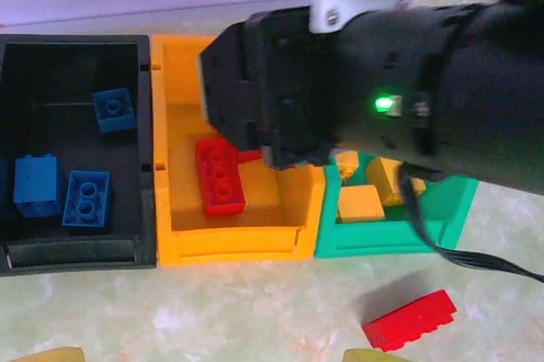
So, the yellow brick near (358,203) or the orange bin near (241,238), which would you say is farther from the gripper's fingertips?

The yellow brick.

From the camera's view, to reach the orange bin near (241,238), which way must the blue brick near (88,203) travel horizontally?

Right.

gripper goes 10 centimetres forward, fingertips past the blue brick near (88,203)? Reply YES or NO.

NO.

